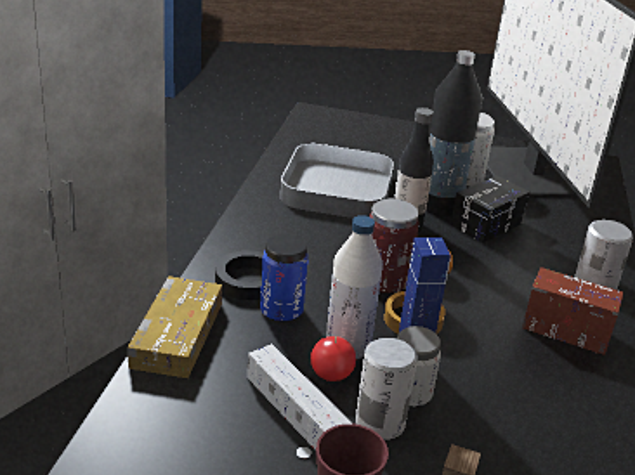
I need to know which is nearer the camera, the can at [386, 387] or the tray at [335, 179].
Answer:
the can
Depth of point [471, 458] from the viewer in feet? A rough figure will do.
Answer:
3 ft
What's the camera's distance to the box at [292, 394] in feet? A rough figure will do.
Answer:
4 ft
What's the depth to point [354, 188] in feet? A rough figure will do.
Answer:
5 ft
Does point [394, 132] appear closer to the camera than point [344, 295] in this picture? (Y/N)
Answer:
N
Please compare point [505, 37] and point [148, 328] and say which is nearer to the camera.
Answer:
point [148, 328]
